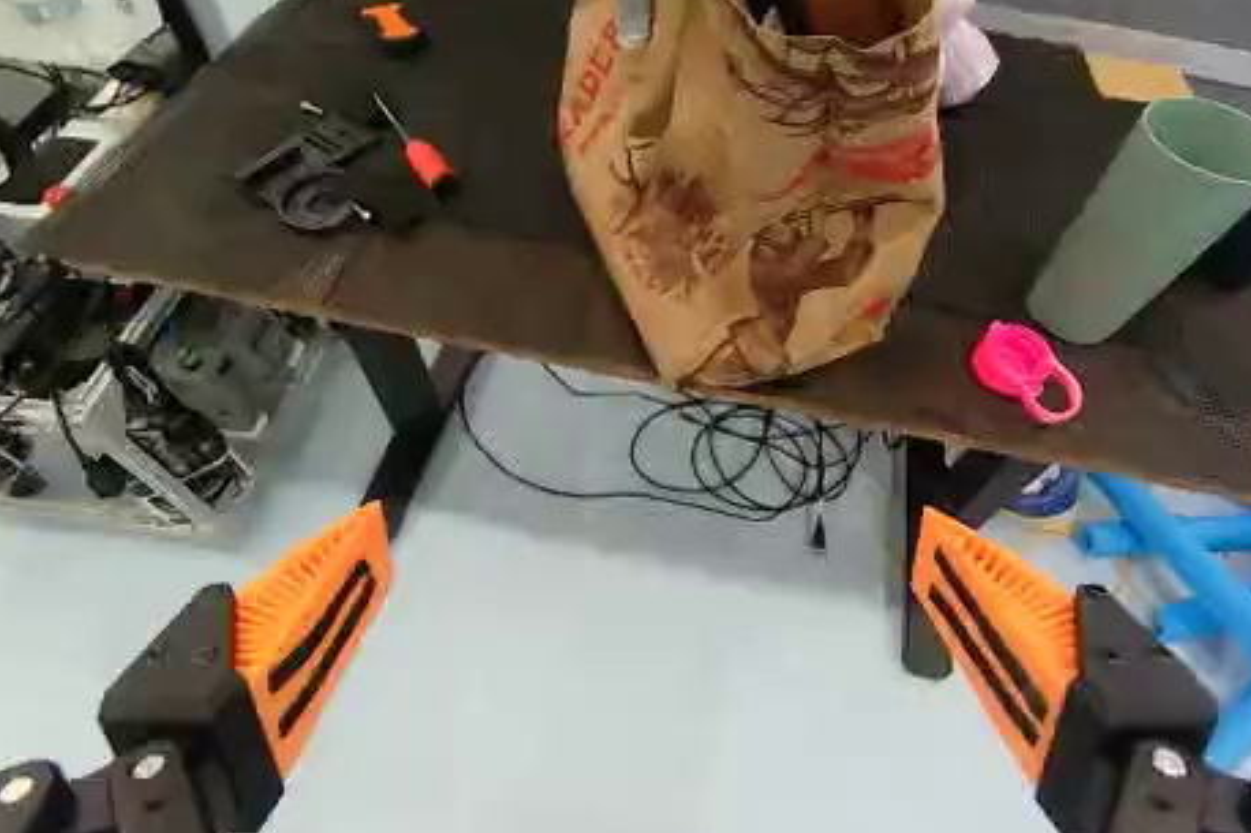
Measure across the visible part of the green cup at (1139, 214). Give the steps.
Actual size ≈ 8.4 cm
Opposite edges: (1101, 176), (1190, 264)
Size in the image = √((1190 − 1101)² + (264 − 176)²) = 125 px
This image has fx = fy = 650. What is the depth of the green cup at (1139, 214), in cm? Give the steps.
Distance from the camera = focal length × actual size ÷ size in the image = 650 × 8.4 ÷ 125 = 43.7 cm
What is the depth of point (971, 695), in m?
0.987
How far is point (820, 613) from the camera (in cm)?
104.6
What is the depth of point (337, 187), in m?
0.578
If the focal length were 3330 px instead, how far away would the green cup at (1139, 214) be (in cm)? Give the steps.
Distance from the camera = focal length × actual size ÷ size in the image = 3330 × 8.4 ÷ 125 = 223.8 cm
